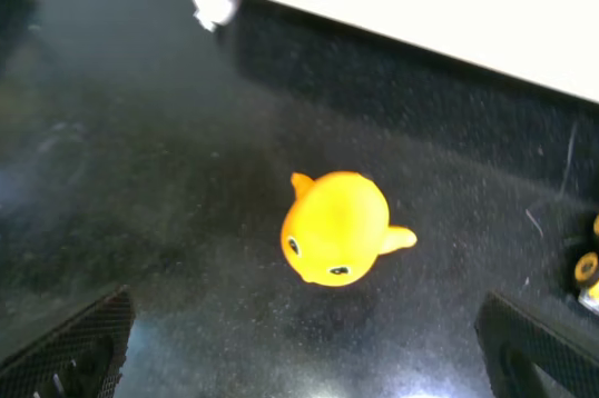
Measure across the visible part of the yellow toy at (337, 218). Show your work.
Actual span ~ 6.7 cm
Edges: (284, 252), (380, 192)
Apparent span = sqrt((380 - 284)**2 + (252 - 192)**2) = 113 px
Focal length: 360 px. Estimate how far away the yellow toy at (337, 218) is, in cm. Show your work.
Depth = focal length * actual span / apparent span = 360 * 6.7 / 113 = 21.3 cm
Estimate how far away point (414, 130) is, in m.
0.345
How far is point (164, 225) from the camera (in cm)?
35.2
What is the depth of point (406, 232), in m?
0.269
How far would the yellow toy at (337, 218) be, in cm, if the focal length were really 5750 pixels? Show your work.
Depth = focal length * actual span / apparent span = 5750 * 6.7 / 113 = 340.9 cm
